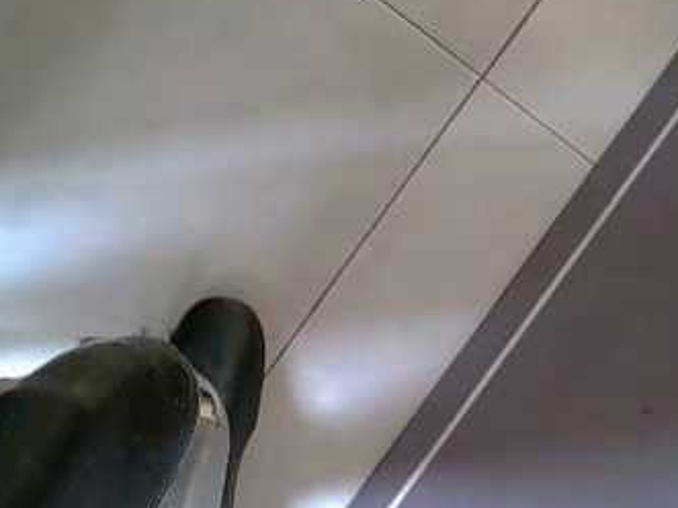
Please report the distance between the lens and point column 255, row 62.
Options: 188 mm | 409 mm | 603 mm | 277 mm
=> 603 mm
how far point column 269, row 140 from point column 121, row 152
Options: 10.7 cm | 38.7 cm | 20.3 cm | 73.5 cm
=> 10.7 cm
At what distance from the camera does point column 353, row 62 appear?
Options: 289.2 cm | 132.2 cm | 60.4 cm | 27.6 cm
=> 60.4 cm
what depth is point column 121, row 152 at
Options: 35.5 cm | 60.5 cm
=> 60.5 cm
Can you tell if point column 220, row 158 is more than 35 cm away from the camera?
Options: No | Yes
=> Yes
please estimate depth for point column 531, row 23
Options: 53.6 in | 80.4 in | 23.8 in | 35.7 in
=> 23.8 in
